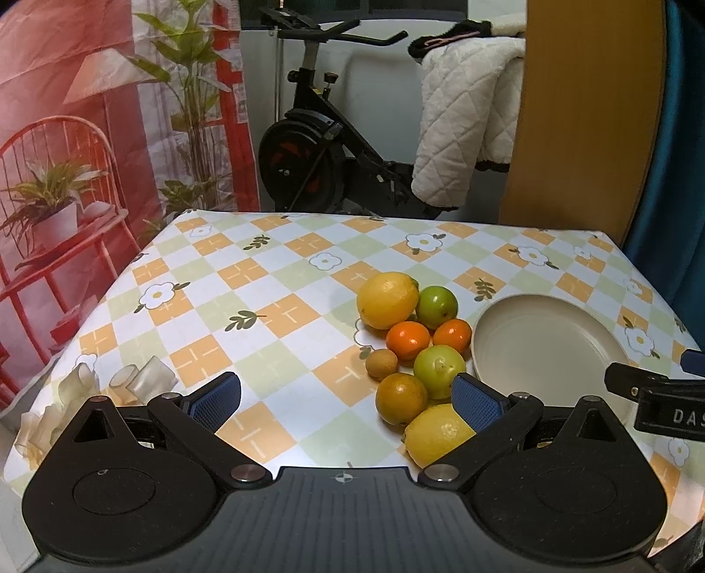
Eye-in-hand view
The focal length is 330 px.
Input: Measure the straight-line distance from the checked tablecloth seen at (265, 299) to the spot at (476, 393). If something is missing from the image, reply 'absent'.
Output: The real-world distance between the checked tablecloth seen at (265, 299) and the spot at (476, 393) is approximately 0.316 m.
Input: At which pixel can you see a small brown fruit, and how far away, in m? If something is missing from the image, reply 'absent'.
Output: (382, 362), 0.291 m
Input: Where in the image do you see an empty cream plate, and how far from the camera (in m)? If something is missing from the image, reply 'absent'.
Output: (547, 339), 0.321 m
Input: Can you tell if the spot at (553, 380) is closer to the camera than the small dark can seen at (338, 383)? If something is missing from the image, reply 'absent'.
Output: absent
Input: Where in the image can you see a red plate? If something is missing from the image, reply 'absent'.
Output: absent
